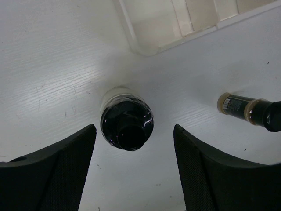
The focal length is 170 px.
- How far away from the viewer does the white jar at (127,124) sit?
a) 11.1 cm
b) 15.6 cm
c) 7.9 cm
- b
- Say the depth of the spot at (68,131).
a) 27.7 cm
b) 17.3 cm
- a
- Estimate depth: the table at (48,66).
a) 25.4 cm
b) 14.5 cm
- a
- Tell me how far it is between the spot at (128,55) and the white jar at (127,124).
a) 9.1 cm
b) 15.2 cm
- b
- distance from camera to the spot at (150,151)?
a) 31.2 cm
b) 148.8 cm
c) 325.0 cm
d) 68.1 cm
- a
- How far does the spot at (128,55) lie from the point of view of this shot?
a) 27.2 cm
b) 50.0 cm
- a
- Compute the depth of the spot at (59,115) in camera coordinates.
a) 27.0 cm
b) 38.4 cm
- a
